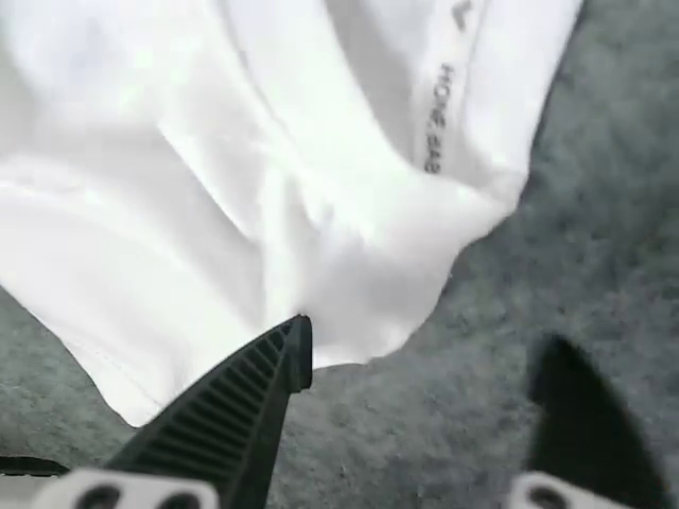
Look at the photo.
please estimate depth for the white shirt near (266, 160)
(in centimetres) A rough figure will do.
12
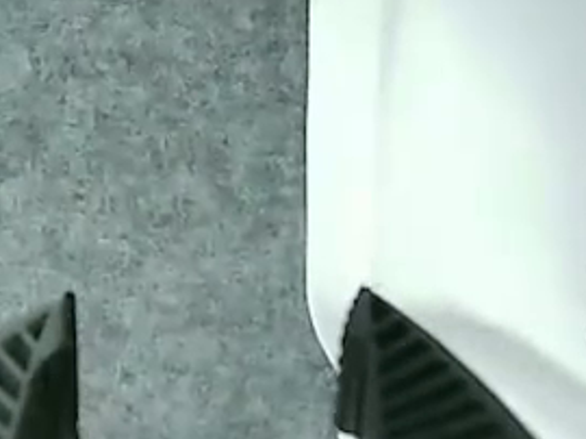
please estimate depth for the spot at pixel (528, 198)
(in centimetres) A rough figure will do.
23
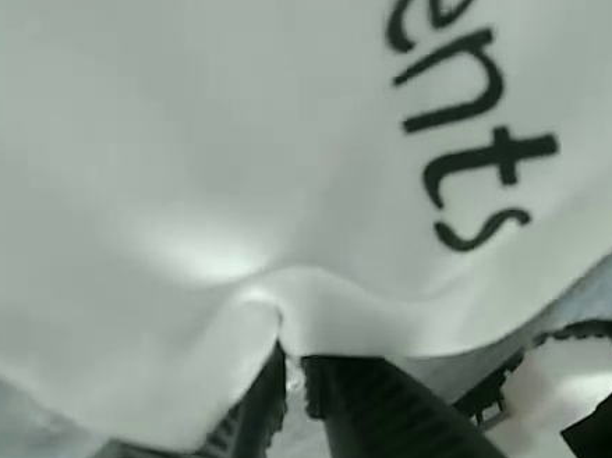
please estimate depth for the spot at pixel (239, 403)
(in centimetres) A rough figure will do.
14
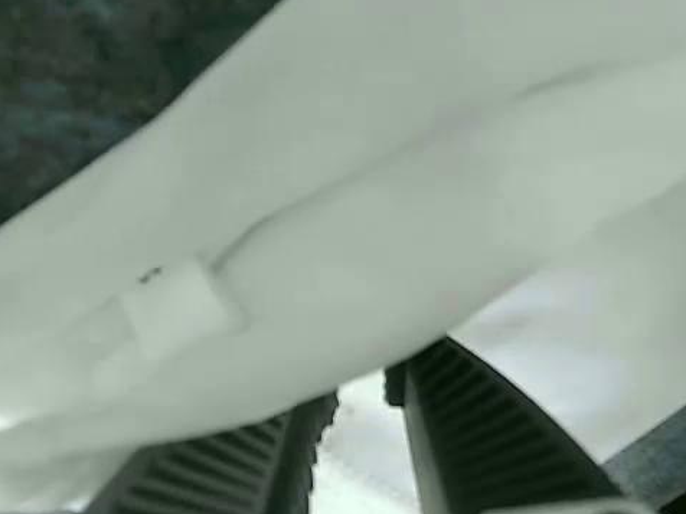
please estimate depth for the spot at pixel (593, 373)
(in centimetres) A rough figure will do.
18
